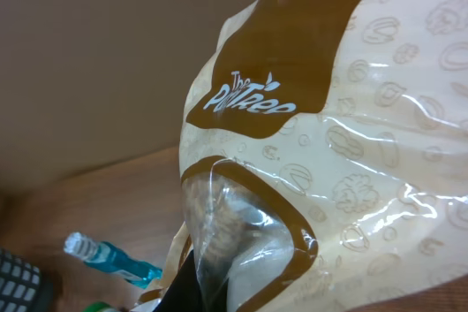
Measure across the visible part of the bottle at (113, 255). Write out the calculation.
Real size ≈ 3.9 cm
Edge pixels: (107, 272), (117, 247)
Apparent size = √((117 - 107)² + (272 - 247)²) = 27 px
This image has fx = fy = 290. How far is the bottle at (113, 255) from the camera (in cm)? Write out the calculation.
Depth = focal length · real size / apparent size = 290 · 3.9 / 27 = 41.9 cm
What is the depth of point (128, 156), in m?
0.76
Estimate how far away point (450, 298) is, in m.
0.32
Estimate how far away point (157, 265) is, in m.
0.52
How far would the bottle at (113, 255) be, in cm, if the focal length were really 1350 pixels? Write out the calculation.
Depth = focal length · real size / apparent size = 1350 · 3.9 / 27 = 195.0 cm
